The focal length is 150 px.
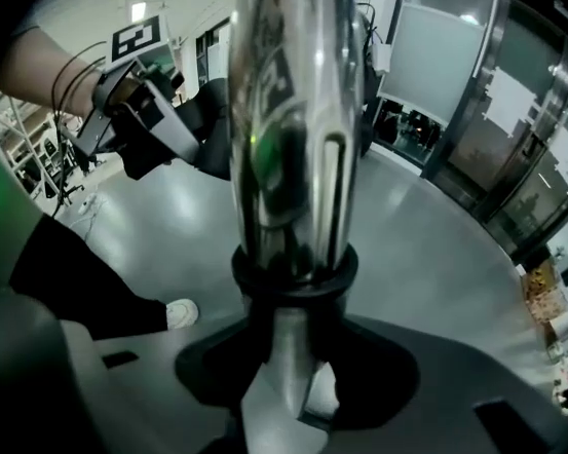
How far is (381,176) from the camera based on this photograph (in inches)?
50.40

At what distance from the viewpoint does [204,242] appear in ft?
2.28

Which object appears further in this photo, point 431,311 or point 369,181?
point 369,181

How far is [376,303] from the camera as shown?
1.769 ft

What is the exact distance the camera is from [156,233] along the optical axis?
724 millimetres

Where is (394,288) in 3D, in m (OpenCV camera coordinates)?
(0.511, 0.280, 0.584)

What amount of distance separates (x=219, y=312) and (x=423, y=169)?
7.488 ft

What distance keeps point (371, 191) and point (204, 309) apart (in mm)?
1264

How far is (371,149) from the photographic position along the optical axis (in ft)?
5.75

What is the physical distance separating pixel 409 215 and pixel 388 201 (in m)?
0.18

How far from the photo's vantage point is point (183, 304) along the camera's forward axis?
48.9 centimetres

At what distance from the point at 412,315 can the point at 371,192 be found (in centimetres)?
87.8

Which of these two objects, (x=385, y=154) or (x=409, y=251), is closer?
(x=409, y=251)

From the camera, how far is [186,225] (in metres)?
0.77

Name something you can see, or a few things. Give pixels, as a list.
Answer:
- wand (295, 118)

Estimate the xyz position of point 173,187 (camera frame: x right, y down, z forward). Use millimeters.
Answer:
(-814, -295, 1005)

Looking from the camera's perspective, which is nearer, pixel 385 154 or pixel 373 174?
pixel 373 174

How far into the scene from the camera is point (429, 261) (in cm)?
68.8
